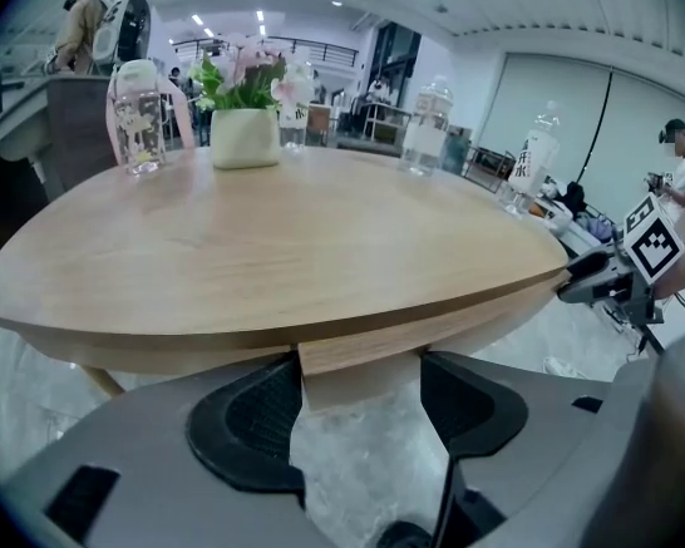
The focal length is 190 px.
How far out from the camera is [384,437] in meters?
0.366

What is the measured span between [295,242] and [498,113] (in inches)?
151.21

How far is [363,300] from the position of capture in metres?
0.083

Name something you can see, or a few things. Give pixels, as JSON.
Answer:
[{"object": "drawer", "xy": [456, 321]}]

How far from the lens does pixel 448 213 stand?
18.7cm

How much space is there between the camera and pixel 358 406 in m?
0.414

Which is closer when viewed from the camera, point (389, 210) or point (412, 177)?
point (389, 210)

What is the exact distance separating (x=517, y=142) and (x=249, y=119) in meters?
3.512

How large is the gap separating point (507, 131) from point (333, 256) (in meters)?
3.659

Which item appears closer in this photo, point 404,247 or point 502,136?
point 404,247

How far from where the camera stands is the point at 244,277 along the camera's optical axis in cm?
8.4

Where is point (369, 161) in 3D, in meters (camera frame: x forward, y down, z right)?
(0.361, -0.240, 0.054)

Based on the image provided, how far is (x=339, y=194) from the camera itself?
0.581ft

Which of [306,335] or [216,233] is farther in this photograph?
[216,233]

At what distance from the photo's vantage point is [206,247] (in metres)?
0.096

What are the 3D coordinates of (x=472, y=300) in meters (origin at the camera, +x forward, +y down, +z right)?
(0.098, 0.017, 0.077)

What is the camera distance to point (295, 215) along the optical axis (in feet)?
0.439

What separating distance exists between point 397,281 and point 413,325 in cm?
2.4
